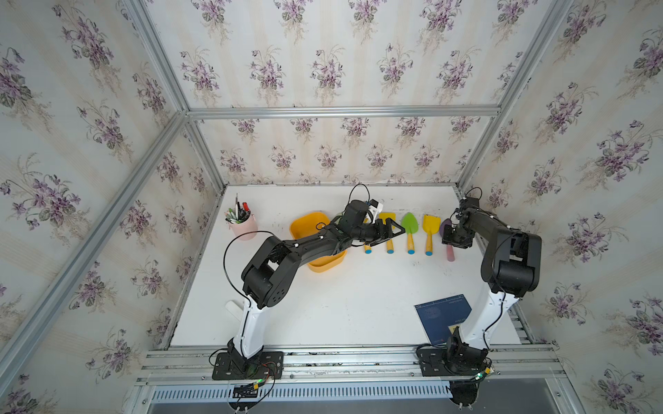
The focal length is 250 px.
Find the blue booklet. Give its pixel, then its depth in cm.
(435, 317), 83.5 cm
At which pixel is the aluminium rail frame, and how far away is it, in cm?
(355, 376), 73.9 cm
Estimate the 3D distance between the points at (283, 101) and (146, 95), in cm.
43.1
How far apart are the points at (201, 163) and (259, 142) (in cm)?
27.7
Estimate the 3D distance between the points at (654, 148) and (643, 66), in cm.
19.2
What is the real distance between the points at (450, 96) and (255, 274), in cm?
93.2
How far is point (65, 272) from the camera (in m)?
0.522
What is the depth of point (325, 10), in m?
0.756
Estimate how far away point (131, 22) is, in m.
0.717
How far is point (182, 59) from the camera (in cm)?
83.0
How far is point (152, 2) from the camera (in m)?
0.722
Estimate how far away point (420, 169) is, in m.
1.218
